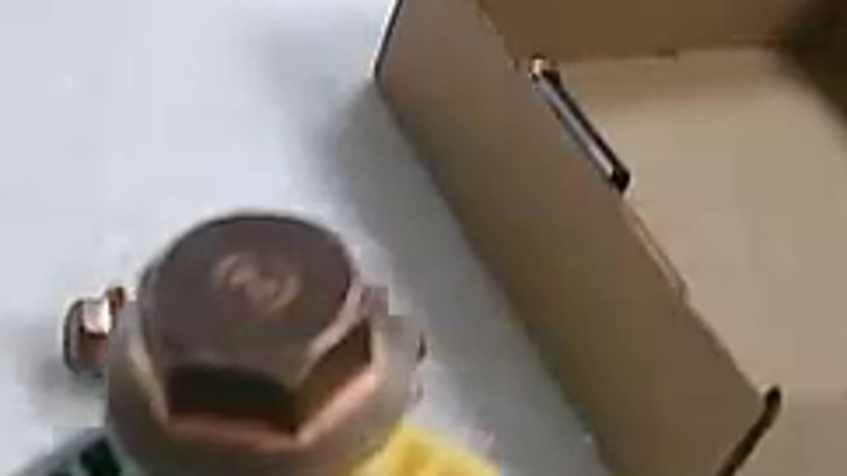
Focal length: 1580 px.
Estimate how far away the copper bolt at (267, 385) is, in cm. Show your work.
Physical size ≈ 2.0 cm
Edges: (158, 257), (342, 473)
Size in pixels = √((342 - 158)² + (473 - 257)²) = 284 px
Distance from the camera = focal length × physical size / size in pixels = 1580 × 2.0 / 284 = 11.1 cm
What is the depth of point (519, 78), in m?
0.348
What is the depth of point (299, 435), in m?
0.107
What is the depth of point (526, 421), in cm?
33.2
